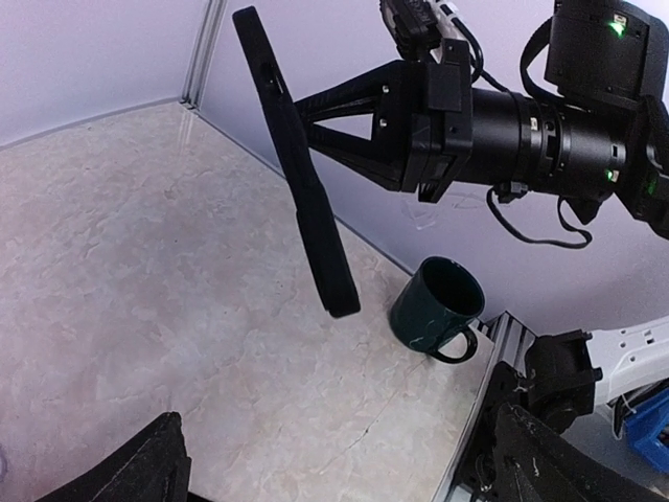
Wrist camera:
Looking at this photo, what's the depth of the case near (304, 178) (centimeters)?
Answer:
about 13.3 cm
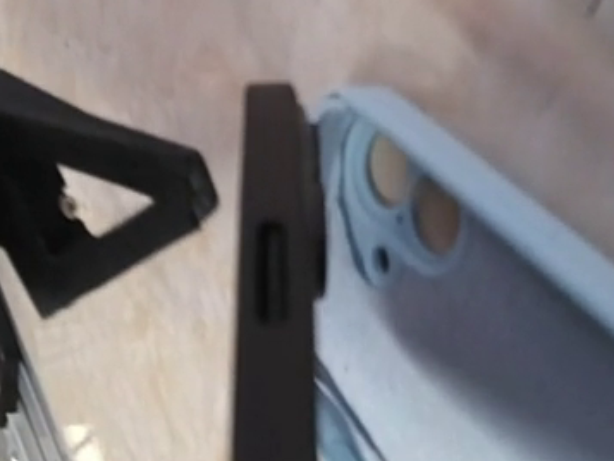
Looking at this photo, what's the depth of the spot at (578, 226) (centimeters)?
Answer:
about 13.6 cm
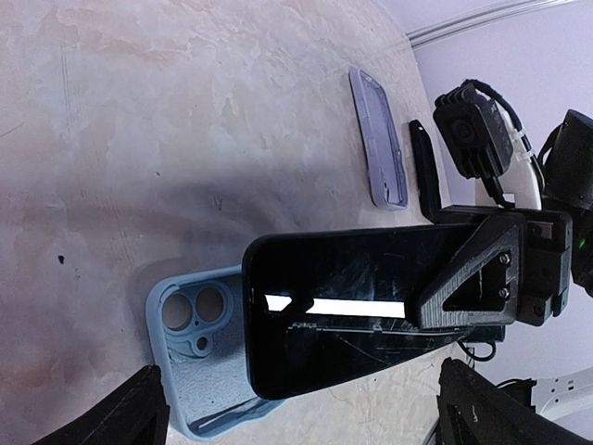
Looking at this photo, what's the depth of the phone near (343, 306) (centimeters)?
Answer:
about 13.2 cm
